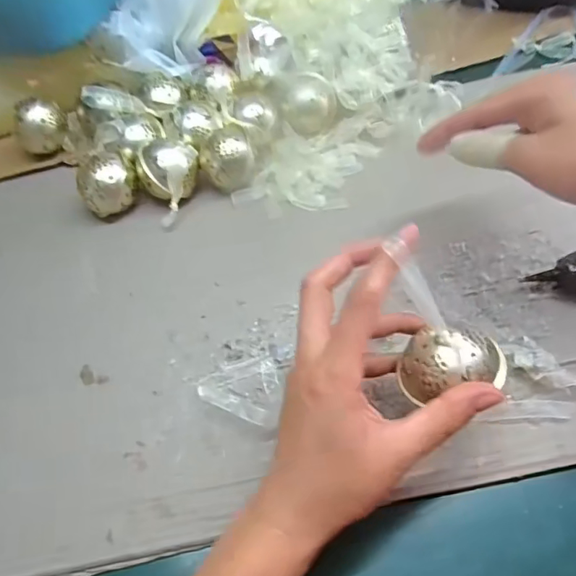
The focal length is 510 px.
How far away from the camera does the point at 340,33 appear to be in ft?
1.689

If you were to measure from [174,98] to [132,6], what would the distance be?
112 millimetres

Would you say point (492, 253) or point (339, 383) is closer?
point (339, 383)

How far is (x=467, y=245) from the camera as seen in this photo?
0.432 m

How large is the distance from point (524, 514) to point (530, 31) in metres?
0.526

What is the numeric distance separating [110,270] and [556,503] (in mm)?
383

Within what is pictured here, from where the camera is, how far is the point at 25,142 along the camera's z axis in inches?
20.70

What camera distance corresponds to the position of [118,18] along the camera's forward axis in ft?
1.713

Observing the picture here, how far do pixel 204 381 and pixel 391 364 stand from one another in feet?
0.462

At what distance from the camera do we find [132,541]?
0.328 metres

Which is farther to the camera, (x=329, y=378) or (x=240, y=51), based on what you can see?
(x=240, y=51)

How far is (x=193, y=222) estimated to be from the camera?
1.551 ft

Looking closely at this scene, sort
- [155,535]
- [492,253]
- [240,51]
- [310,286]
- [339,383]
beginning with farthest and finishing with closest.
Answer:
[240,51] > [492,253] > [155,535] > [310,286] > [339,383]

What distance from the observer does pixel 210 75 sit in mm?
516

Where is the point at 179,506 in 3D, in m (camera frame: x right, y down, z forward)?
(-0.071, 0.141, 0.333)

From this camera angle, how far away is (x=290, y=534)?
0.837 feet

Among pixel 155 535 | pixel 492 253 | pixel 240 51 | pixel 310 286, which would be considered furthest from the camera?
pixel 240 51

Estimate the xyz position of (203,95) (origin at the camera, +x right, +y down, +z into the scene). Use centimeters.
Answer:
(-8.6, -19.7, 52.4)

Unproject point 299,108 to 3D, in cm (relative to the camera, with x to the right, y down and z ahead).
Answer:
(1.2, -17.7, 50.5)

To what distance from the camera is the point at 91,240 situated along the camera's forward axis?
46.9 cm

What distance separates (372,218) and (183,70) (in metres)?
0.257

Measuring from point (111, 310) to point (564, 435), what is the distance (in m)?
0.354

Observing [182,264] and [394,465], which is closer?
[394,465]
